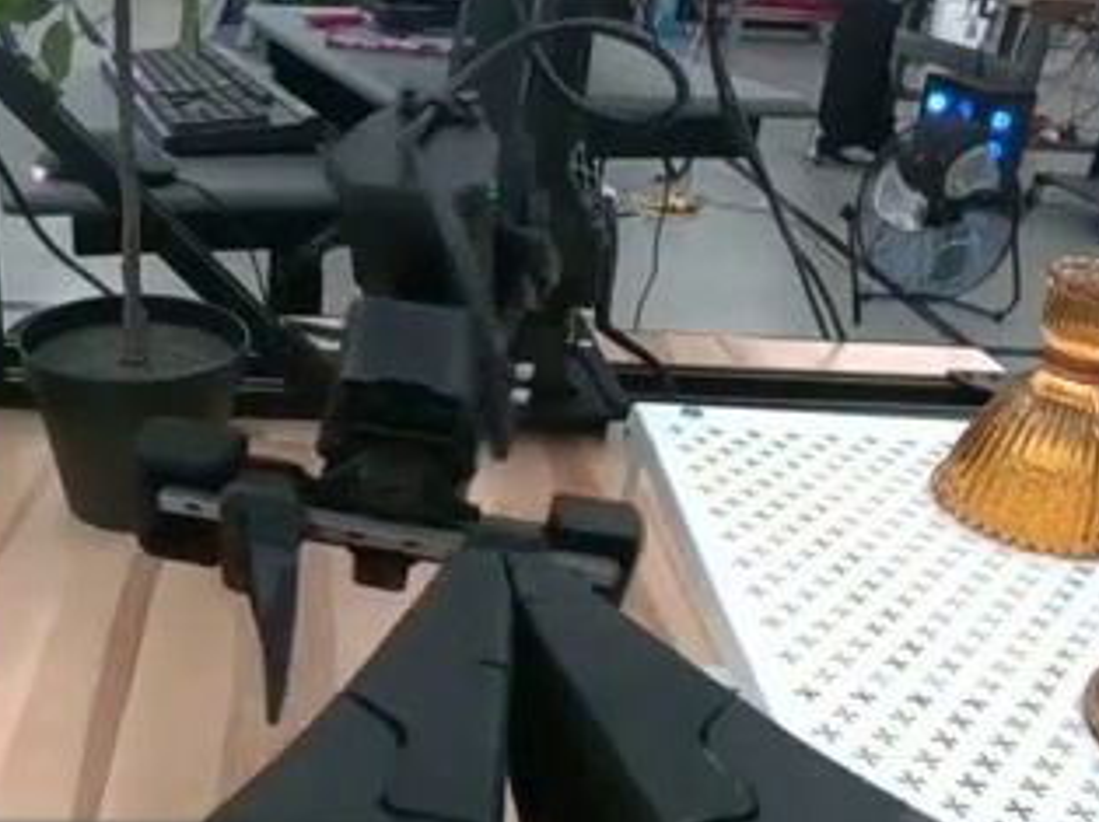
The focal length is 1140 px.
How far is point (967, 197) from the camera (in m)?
3.51
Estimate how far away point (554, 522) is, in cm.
40.4
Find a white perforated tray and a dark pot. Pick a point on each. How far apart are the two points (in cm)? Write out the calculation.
White perforated tray: pixel (911, 638), depth ≈ 33.0 cm
Dark pot: pixel (103, 397), depth ≈ 56.0 cm
Gap in the image plane ≈ 30.4 cm
Depth gap = 56.0 - 33.0 = 23.0 cm
Distance = √(gap in the image plane² + depth gap²) = √(30.4² + 23.0²) = 38.1 cm
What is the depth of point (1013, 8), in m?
4.28
